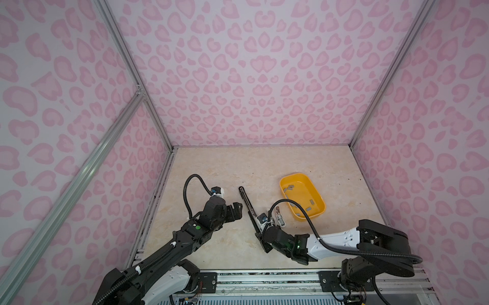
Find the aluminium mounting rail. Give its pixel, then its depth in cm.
(302, 287), 73.7 cm
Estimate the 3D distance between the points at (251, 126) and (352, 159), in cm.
65.6
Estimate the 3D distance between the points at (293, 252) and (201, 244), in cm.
30.3
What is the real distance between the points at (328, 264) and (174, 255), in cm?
62.8
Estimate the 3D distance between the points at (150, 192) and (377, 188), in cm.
125.5
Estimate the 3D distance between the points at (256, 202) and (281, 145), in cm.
46.3
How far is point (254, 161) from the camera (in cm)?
116.0
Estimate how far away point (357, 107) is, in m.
1.066
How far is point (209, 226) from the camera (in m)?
0.623
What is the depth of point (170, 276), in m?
0.584
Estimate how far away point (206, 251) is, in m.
0.835
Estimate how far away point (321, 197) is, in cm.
91.8
